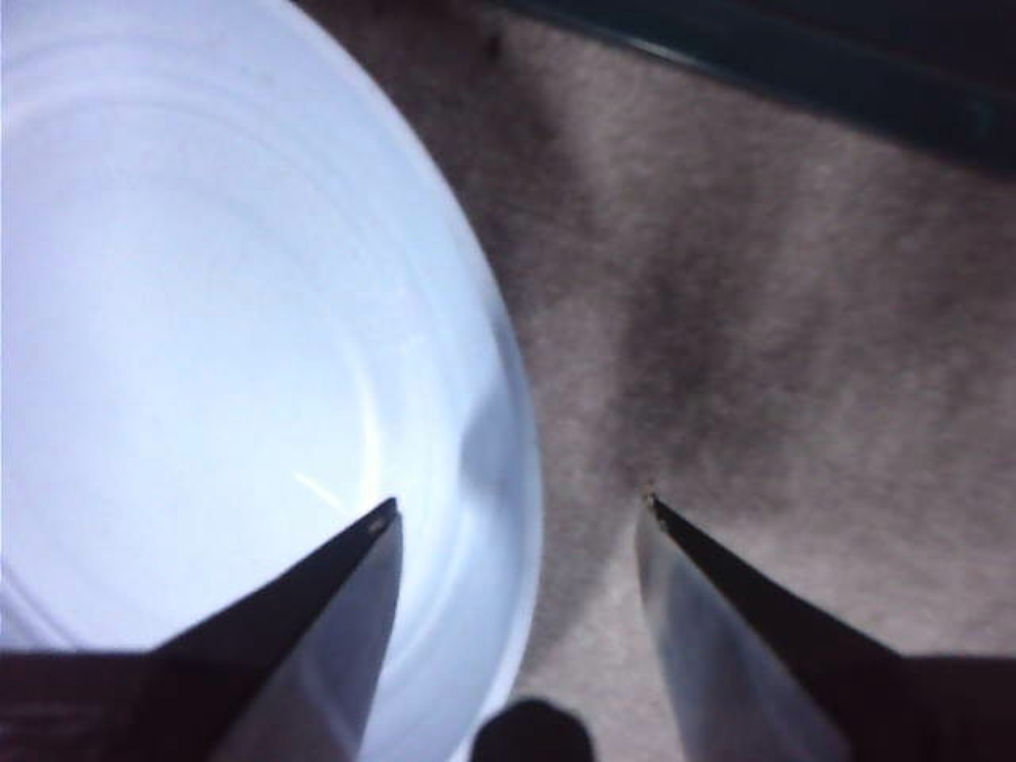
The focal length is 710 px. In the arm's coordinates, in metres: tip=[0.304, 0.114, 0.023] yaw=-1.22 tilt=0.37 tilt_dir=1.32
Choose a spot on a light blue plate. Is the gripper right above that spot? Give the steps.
Light blue plate: at (192, 316)
Going straight down, the gripper lands at: (523, 513)
Error right in the picture ≈ -0.079 m
Error up in the picture ≈ 0.033 m
Picture right, in the arm's axes = (cos(yaw), sin(yaw)) = (cos(-1.22), sin(-1.22)) = (0.344, -0.939)
Picture up, in the arm's axes = (-sin(yaw), cos(yaw)) = (0.939, 0.344)
Move = error right × picture right + error up × picture up = -0.079 × (0.344, -0.939) + 0.033 × (0.939, 0.344) = (0.004, 0.086) m
Target = tip + move = (0.304, 0.114) + (0.004, 0.086) = (0.308, 0.200) m
Length of the move = √(0.004² + 0.086²) = 0.086 m
Lined up (within 0.02 m)? 0.086 ≥ 0.02, so no
